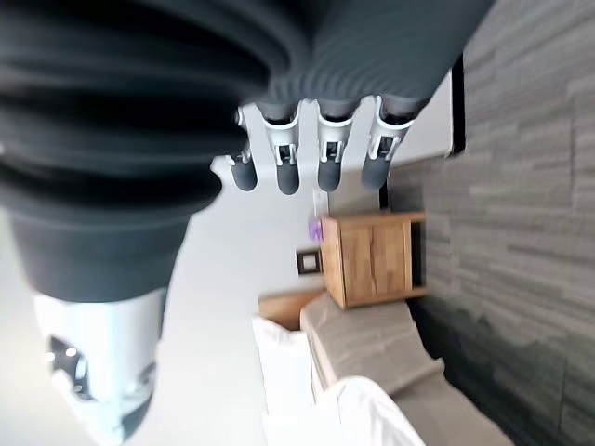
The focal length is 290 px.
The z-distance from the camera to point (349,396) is 64.0 cm.
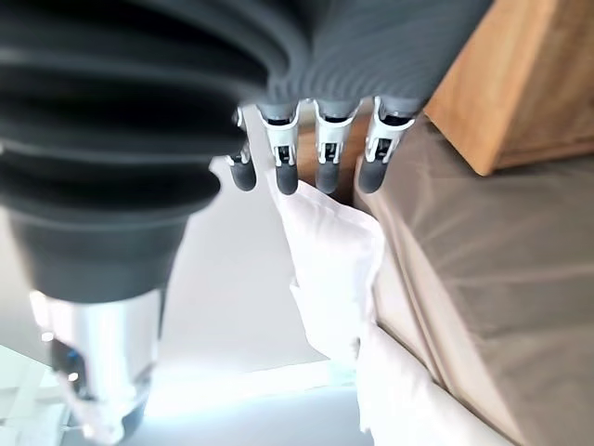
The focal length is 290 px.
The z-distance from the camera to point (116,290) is 6.3 cm.
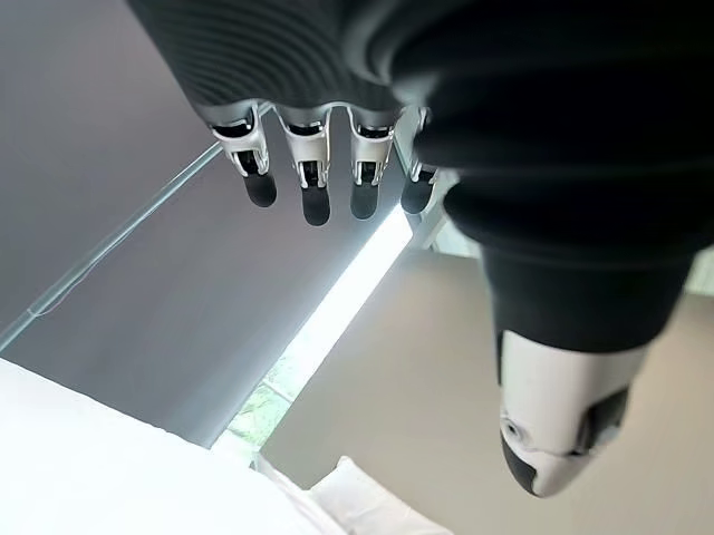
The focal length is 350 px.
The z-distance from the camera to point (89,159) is 115.6 cm.
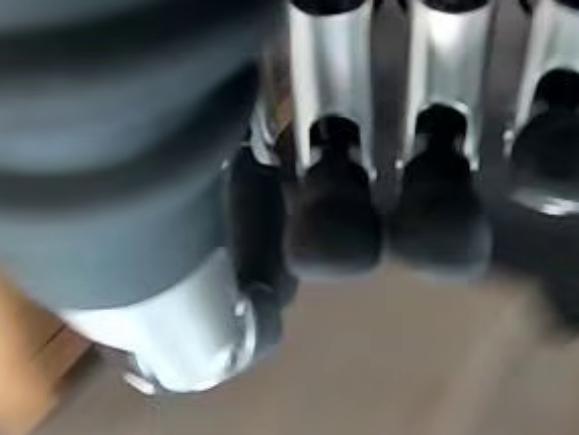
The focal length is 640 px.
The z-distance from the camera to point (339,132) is 14.5 cm.
